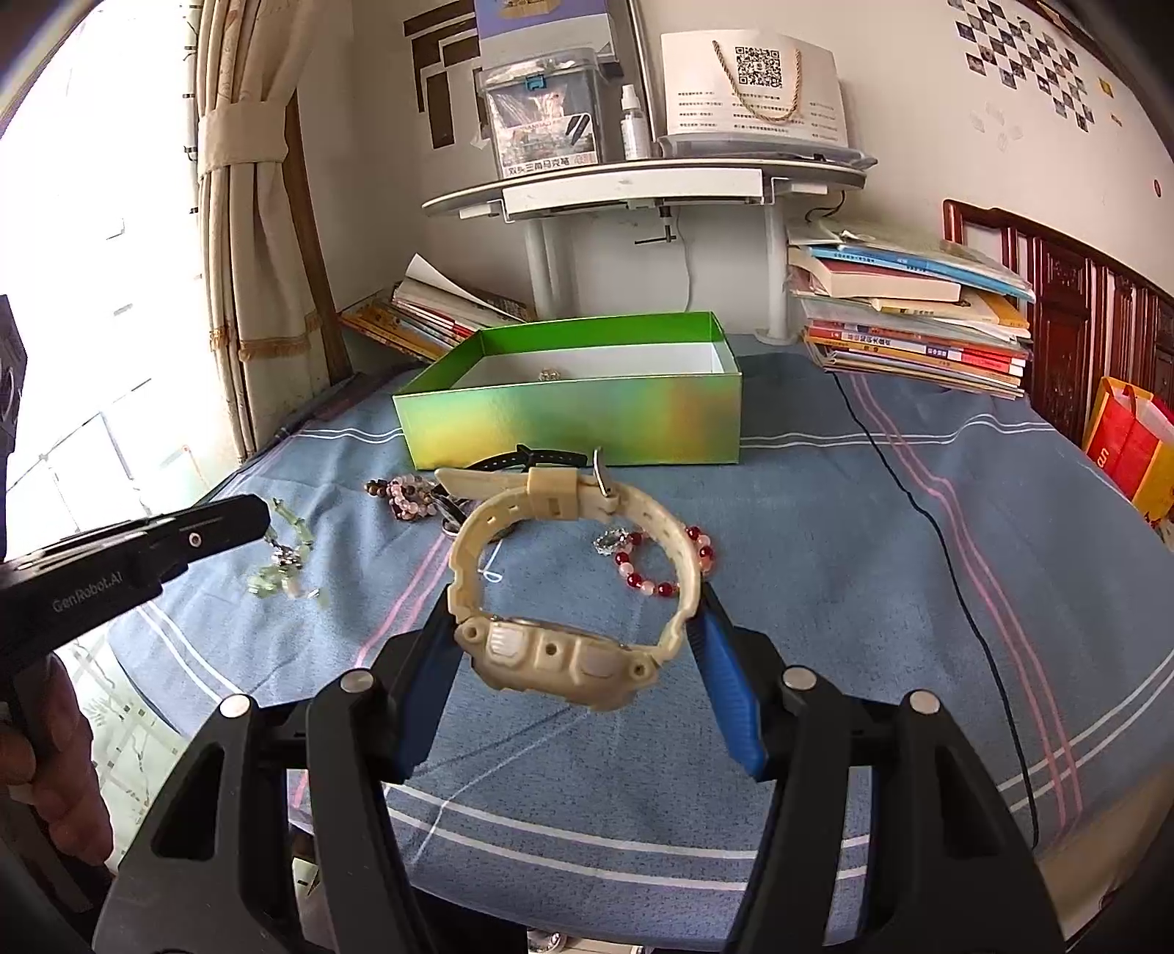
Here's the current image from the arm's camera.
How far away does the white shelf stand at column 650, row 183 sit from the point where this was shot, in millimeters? Maybe 344 mm.
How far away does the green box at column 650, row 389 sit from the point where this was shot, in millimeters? Maybe 310 mm.
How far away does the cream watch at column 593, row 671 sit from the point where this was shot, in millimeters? Maybe 89 mm.
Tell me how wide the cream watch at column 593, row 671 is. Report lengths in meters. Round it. About 0.06 m across.
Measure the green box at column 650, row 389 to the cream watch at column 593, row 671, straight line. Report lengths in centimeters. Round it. Around 25 cm.
